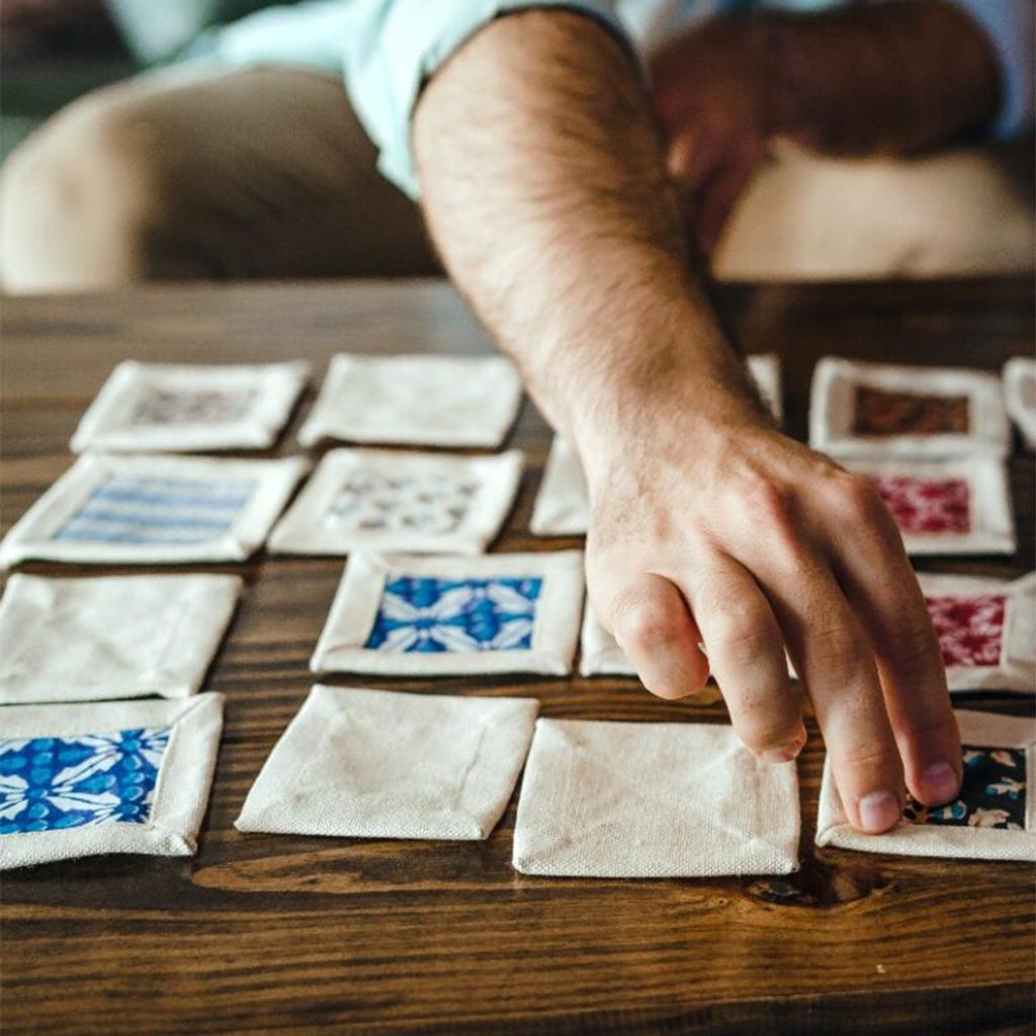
* **estimated 3D distance, the fabric memory game tile at (189, 407) to the blank fabric square at (392, 766):** 25.9 centimetres
* **depth of the fabric memory game tile at (189, 407):** 75.2 centimetres
* **the blank fabric square at (392, 766) range from camera:** 53.4 centimetres
* **3D dist the spot at (514, 811) to the spot at (988, 495):** 22.4 centimetres
